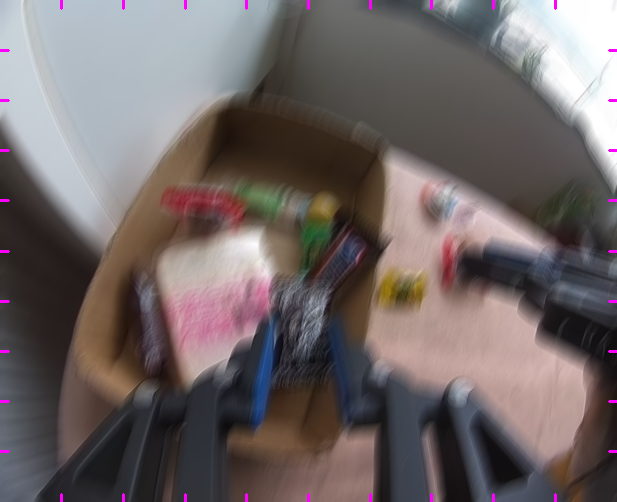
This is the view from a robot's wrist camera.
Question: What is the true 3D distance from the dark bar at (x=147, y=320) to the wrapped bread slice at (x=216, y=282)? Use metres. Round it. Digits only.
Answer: 0.05

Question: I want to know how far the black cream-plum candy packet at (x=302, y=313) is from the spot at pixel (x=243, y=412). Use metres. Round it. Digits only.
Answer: 0.06

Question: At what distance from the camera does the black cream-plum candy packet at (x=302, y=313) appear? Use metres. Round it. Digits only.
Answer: 0.12

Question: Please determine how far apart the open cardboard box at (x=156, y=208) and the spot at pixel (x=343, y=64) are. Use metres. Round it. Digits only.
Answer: 0.64

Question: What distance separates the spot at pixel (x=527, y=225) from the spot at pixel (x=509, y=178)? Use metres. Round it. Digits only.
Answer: 0.22

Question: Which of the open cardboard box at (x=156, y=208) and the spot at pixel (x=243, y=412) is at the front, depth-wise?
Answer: spot at pixel (x=243, y=412)

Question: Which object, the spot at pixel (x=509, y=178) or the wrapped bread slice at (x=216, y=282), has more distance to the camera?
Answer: spot at pixel (x=509, y=178)

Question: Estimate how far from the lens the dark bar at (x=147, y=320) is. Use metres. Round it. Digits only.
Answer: 0.15

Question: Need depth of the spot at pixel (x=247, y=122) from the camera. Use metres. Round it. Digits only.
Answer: 0.24

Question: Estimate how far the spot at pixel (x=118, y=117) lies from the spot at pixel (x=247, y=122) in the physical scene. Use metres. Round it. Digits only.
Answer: 0.13

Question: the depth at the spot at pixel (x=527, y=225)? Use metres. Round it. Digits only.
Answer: 0.79

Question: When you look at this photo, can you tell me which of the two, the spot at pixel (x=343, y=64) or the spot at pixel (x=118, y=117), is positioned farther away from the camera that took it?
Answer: spot at pixel (x=343, y=64)

